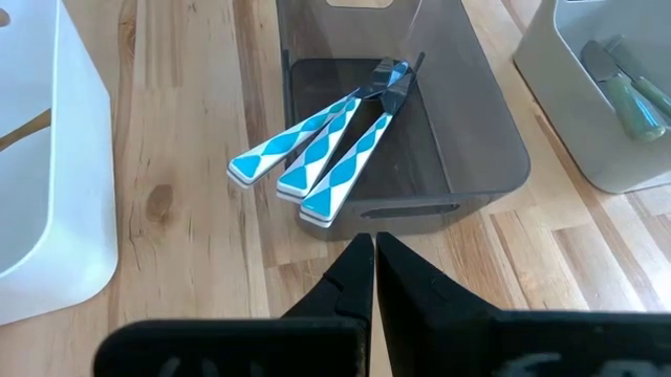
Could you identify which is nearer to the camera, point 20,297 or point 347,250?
point 347,250

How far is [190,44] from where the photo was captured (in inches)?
12.16

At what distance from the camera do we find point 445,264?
0.804ft

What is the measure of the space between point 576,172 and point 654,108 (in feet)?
0.232

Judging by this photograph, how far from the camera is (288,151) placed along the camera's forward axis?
0.624ft

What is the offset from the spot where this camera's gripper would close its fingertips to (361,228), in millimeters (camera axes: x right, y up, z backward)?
(2, -8, -123)

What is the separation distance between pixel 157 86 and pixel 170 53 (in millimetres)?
39

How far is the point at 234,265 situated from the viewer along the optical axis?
225 mm

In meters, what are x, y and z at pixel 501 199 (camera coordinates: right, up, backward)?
(0.130, -0.008, -0.277)

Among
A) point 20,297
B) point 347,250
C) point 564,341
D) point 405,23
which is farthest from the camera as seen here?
point 405,23

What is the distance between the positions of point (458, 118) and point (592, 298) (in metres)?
0.166

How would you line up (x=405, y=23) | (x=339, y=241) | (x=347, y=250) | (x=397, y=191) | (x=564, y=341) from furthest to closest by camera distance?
(x=405, y=23) → (x=397, y=191) → (x=339, y=241) → (x=347, y=250) → (x=564, y=341)

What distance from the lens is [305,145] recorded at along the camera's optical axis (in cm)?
20.7

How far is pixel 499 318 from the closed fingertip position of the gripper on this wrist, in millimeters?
72

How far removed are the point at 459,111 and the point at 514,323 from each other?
24.9 cm

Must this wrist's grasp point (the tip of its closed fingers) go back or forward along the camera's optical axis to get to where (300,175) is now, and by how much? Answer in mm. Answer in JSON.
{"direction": "forward", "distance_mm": 46}

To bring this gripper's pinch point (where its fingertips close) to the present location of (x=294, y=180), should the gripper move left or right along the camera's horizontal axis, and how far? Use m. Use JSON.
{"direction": "left", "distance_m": 0.032}

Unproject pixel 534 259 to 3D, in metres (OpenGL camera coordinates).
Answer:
(0.145, -0.053, -0.256)

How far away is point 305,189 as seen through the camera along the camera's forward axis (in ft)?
0.494

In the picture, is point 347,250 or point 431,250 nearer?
point 347,250

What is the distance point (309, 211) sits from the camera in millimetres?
145

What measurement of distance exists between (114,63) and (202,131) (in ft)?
0.348

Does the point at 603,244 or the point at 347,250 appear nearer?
the point at 347,250

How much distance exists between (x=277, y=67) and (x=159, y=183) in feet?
0.477

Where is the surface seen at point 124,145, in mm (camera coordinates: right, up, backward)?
(-165, 34, -255)

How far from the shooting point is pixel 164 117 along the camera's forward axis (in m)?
0.270

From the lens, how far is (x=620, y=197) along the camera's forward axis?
29.4 centimetres
